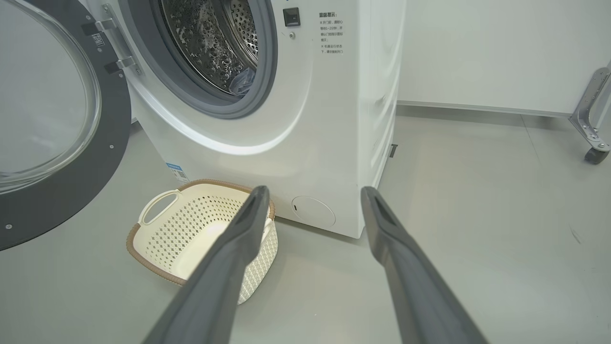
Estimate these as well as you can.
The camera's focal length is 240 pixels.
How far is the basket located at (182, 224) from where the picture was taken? ~64.4 centimetres.
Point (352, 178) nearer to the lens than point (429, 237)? Yep.
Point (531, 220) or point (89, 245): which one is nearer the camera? Point (531, 220).
